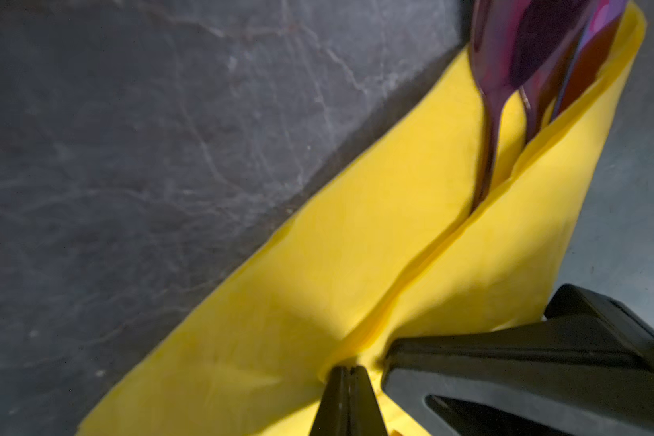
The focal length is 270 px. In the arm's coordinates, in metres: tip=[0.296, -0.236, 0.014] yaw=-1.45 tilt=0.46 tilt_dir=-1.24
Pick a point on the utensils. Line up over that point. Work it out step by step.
Utensils: pixel (539, 61)
Spot straight below the gripper: (339, 374)
Offset right in the picture: about 0.064 m
Offset up in the picture: about 0.097 m
Picture right, in the arm's axes = (cos(yaw), sin(yaw)) = (cos(-1.45), sin(-1.45)) = (0.121, -0.993)
Picture up, in the arm's axes = (-sin(yaw), cos(yaw)) = (0.993, 0.121)
Move = offset right * picture right + offset up * picture up = 0.064 * (0.121, -0.993) + 0.097 * (0.993, 0.121) = (0.104, -0.052) m
Target = tip + move = (0.296, -0.236) + (0.104, -0.052) = (0.400, -0.288) m
Length of the move = sqrt(0.104^2 + (-0.052)^2) = 0.116 m
Lined up to begin with (within 0.02 m)? 0.116 >= 0.02, so no
